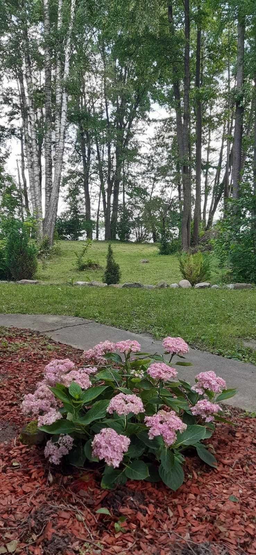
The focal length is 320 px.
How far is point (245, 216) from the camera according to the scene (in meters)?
7.52

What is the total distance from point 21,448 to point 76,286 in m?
5.71

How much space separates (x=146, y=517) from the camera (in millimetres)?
1005

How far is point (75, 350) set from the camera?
8.36 feet

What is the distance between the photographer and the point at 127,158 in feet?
65.7

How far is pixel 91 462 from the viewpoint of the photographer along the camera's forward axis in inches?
48.8

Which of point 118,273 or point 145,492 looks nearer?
point 145,492

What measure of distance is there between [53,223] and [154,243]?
30.2 feet

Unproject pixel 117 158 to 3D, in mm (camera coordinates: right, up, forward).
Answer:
(-664, 7693, 20984)

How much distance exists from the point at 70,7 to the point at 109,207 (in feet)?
35.5

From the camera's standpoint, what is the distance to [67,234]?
21234 millimetres

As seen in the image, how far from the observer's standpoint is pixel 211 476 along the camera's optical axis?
3.97ft

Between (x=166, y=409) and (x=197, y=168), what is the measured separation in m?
13.7

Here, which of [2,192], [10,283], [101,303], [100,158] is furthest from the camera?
[100,158]

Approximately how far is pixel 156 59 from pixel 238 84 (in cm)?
413

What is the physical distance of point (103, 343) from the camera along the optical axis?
1.67 metres

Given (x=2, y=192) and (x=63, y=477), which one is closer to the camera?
(x=63, y=477)

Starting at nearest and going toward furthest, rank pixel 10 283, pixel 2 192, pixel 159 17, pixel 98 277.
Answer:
pixel 10 283, pixel 98 277, pixel 159 17, pixel 2 192

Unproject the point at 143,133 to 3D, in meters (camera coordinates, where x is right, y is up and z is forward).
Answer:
(1.08, 9.85, 22.08)

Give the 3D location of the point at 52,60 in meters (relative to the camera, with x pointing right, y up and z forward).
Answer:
(-3.42, 9.83, 14.66)

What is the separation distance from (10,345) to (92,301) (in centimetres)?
234

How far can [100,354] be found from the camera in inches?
63.9

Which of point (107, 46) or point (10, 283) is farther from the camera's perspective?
point (107, 46)
